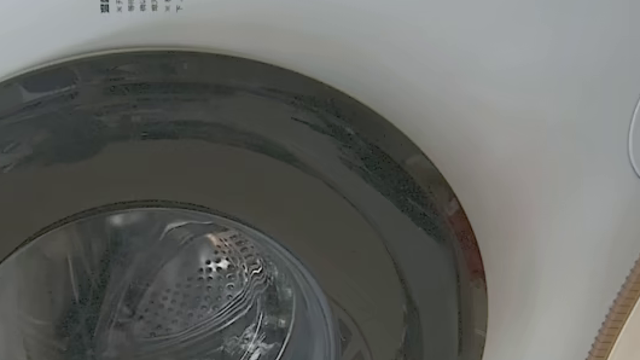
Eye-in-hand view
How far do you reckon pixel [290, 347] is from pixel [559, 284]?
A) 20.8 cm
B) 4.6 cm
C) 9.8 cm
A
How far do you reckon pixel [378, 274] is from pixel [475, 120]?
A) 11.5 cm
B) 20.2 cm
A
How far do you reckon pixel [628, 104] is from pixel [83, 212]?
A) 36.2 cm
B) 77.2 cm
A
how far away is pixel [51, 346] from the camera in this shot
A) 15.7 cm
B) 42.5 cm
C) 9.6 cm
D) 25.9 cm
B
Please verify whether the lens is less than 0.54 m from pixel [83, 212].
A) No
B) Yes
B
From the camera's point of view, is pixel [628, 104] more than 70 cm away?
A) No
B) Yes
A
